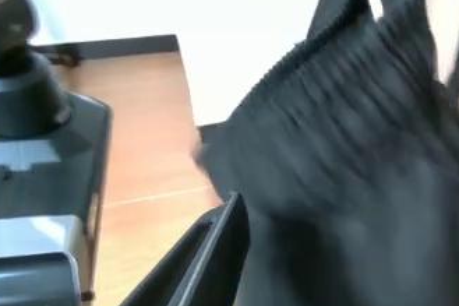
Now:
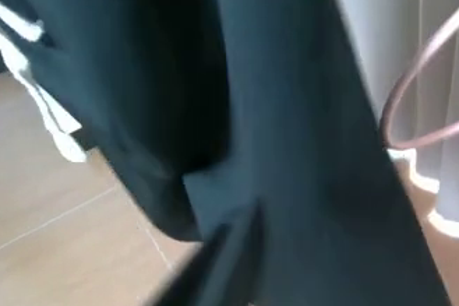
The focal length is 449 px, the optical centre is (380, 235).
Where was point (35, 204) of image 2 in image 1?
[155, 176]
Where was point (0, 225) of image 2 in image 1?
[122, 185]
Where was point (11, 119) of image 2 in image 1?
[160, 95]
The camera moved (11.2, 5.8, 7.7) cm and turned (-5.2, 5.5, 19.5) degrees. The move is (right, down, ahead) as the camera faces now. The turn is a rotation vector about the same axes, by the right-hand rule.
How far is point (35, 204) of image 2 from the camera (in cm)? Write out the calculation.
In image 1: (155, 176)
Lens distortion: too large to triangulate
Depth by eye: about 142.3 cm
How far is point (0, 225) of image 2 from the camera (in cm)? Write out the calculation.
In image 1: (122, 185)
Lens distortion: too large to triangulate
Depth by eye: about 137.7 cm
